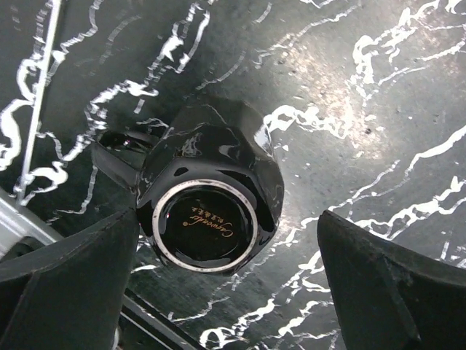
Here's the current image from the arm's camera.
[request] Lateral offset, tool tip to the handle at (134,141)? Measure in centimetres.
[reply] left 6.9 cm
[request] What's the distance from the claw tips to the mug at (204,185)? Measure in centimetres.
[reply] 2.5 cm
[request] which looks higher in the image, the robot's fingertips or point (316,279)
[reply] the robot's fingertips
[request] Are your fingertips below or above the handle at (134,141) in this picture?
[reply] below
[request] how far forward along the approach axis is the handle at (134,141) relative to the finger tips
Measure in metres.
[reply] 0.085 m
